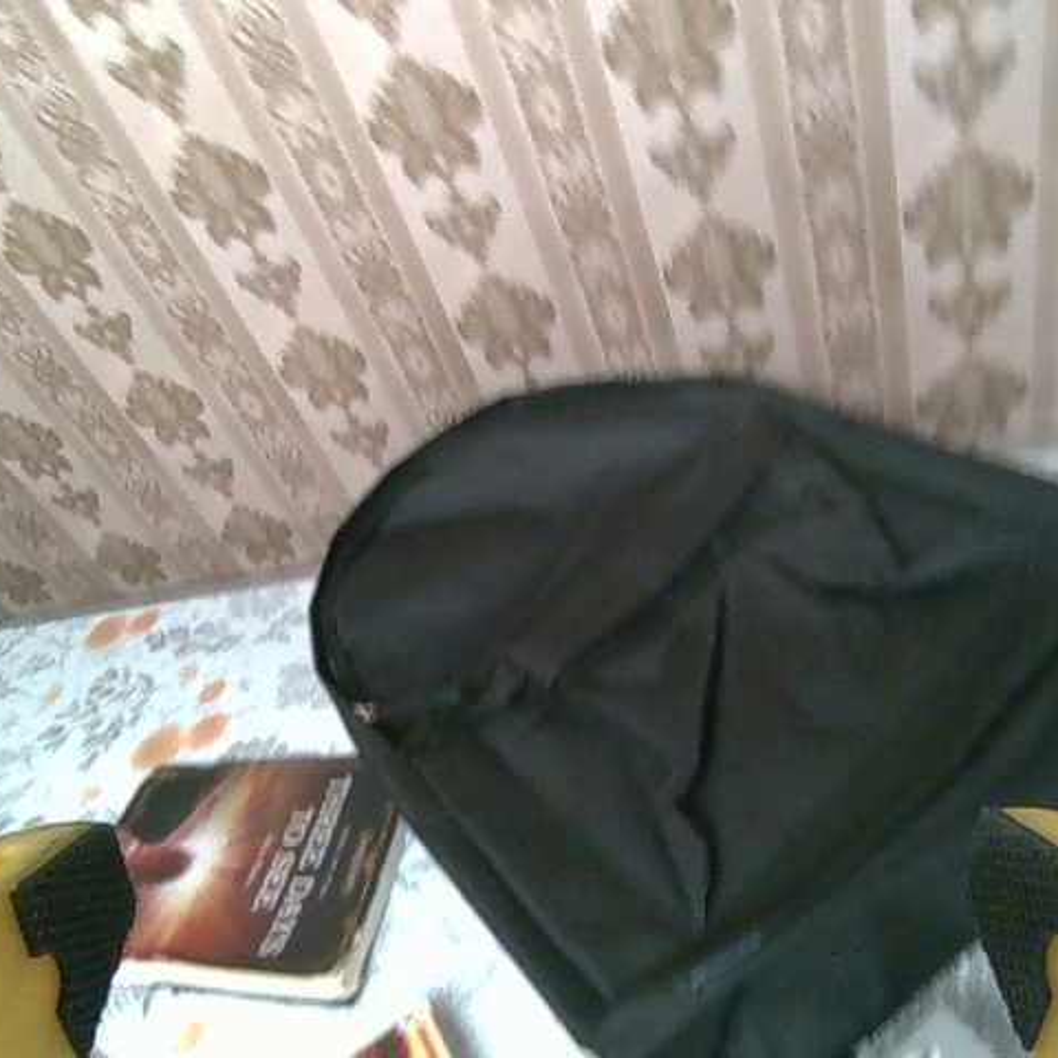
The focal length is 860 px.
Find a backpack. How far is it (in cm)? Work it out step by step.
Position in the image: (752, 686)
Edges: (456, 888), (997, 466)
Size in pixels = sqrt((997 - 456)**2 + (888 - 466)**2) = 686 px
Physical size ~ 31.5 cm
Distance from the camera = focal length * physical size / size in pixels = 860 * 31.5 / 686 = 39.5 cm
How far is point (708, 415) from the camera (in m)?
0.516
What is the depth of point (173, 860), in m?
0.522
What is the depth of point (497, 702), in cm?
44.6
